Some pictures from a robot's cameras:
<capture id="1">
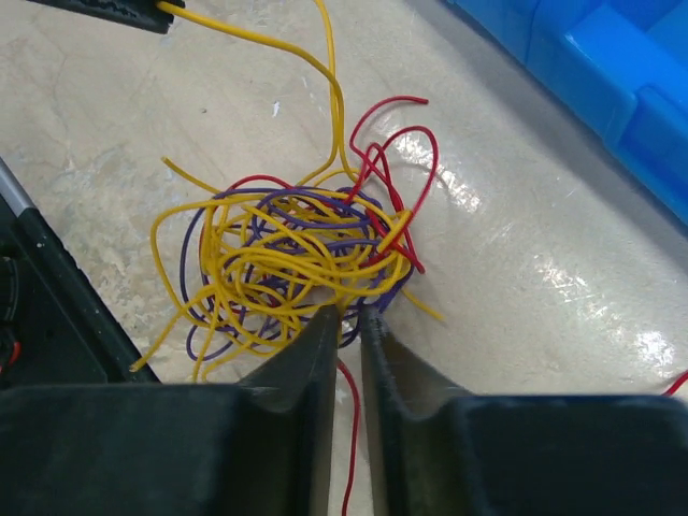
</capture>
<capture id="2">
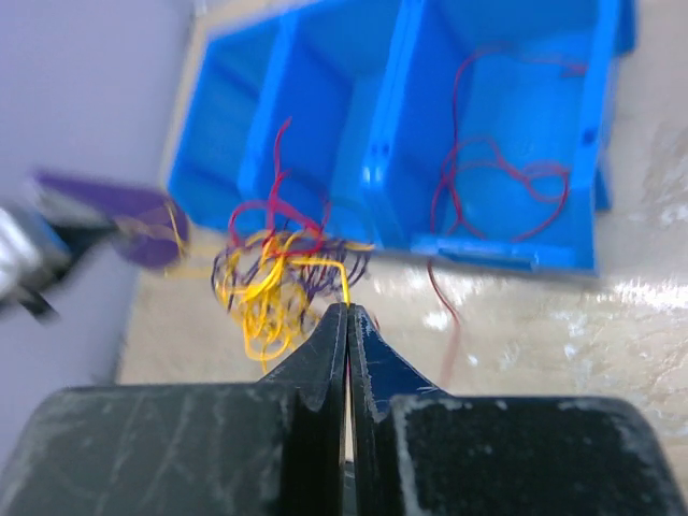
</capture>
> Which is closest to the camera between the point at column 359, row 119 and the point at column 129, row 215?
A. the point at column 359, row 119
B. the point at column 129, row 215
A.
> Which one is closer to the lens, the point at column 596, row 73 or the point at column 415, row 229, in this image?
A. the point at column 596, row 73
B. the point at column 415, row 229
A.
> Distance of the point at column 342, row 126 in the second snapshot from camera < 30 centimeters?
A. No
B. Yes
A.
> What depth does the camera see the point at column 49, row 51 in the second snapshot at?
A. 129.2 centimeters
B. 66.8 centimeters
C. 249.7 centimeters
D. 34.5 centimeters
B.
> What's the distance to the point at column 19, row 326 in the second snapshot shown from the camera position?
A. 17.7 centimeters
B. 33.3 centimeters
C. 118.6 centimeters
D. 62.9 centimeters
D.
